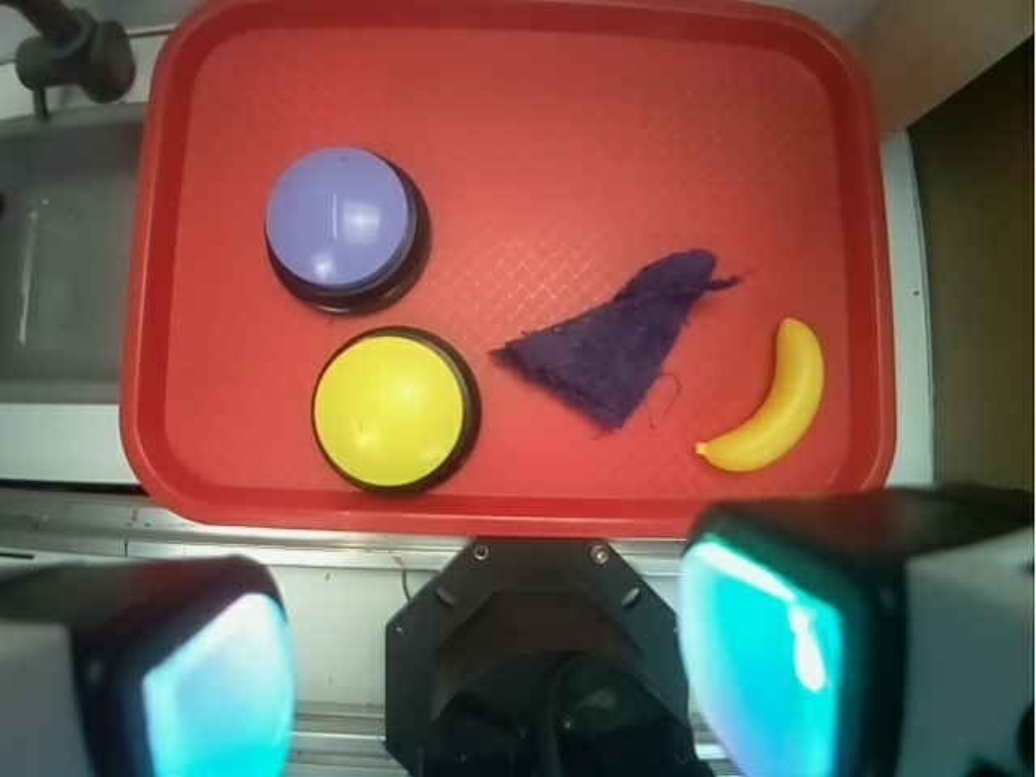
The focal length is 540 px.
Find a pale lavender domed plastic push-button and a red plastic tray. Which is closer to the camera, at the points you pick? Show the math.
Pale lavender domed plastic push-button: pixel (347, 219), depth ~ 25.1 cm
Red plastic tray: pixel (580, 141), depth ~ 29.3 cm
Depths: 25.1 < 29.3
Answer: pale lavender domed plastic push-button
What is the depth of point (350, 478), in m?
0.251
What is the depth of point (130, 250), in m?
0.274
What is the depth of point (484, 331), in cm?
28.4
